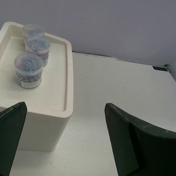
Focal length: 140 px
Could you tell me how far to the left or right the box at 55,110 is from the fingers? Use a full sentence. With respect to the gripper tips, the lateral displacement of the box at 55,110 is 2.6 cm left.
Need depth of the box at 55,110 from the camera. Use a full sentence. The box at 55,110 sits 29.6 cm from the camera.
